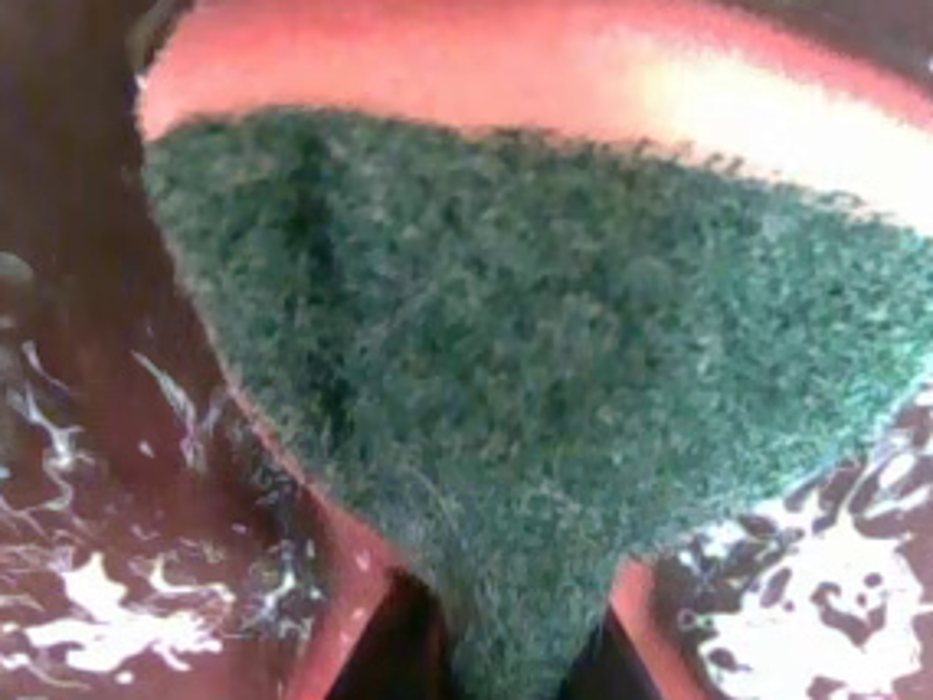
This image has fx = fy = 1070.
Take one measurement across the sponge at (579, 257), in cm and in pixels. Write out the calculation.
Real size ~ 5.2 cm
Edges: (271, 443), (888, 71)
Size in the image = sqrt((888 - 271)**2 + (443 - 71)**2) = 720 px
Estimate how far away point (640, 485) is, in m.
0.073
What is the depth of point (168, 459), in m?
0.092
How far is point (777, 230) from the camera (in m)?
0.068
